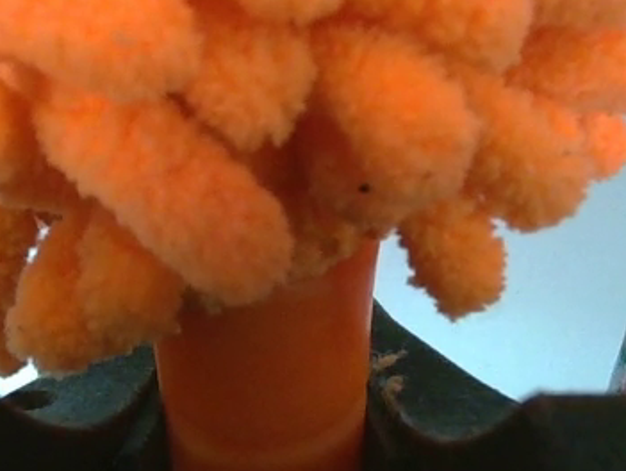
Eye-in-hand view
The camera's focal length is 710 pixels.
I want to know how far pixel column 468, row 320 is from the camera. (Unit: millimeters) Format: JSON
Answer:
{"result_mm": 505}
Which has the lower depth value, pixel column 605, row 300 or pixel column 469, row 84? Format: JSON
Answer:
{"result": "pixel column 469, row 84"}
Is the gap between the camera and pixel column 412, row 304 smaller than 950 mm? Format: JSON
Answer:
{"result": true}
